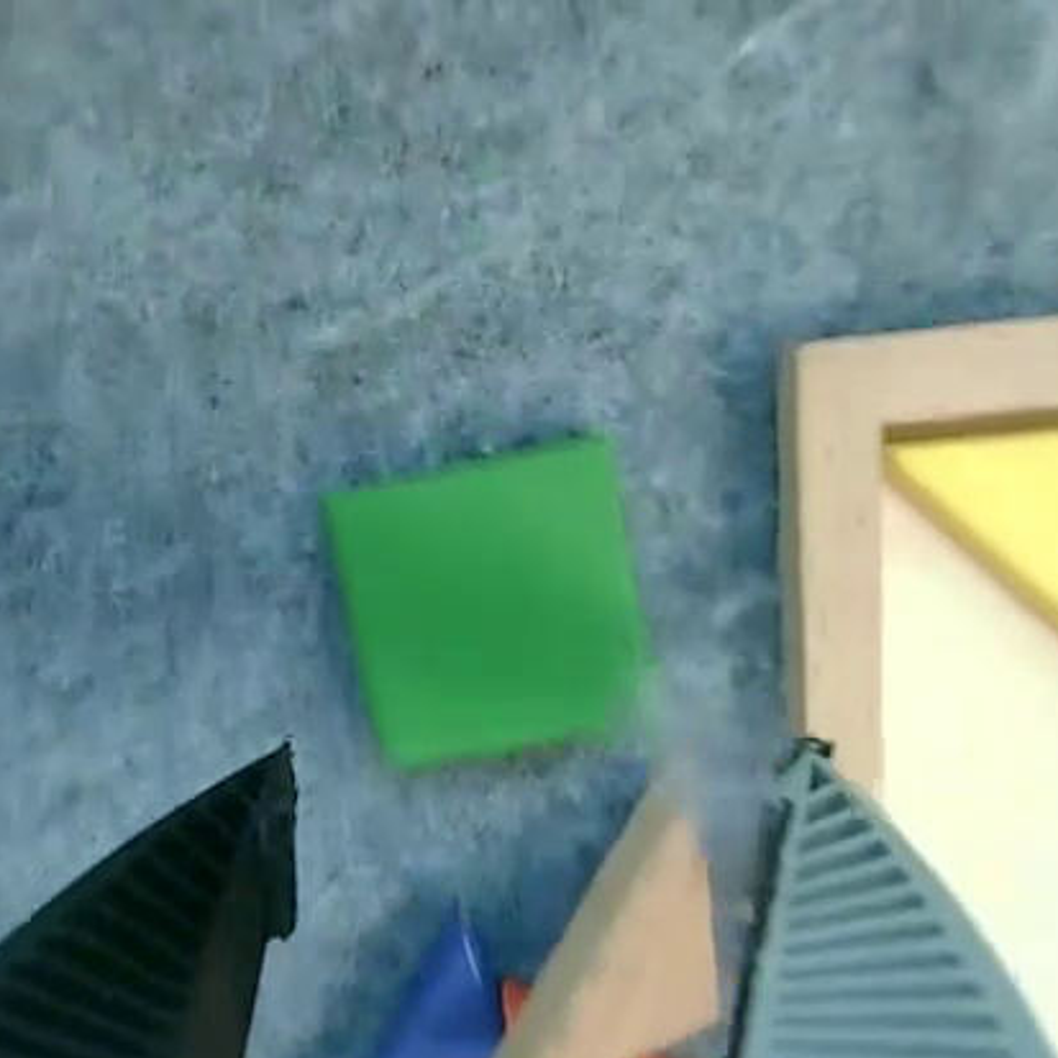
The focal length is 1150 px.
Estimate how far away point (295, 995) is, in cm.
16.3
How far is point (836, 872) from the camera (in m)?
0.101
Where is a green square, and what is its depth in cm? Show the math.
Pixel: (488, 569)
Edges: (465, 464), (522, 745)
Span in pixels = √((522 − 465)² + (745 − 464)²) = 287 px
True span ≈ 3.6 cm
Distance from the camera = focal length × true span / span in pixels = 1150 × 3.6 / 287 = 14.4 cm
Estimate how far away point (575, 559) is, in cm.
13.8
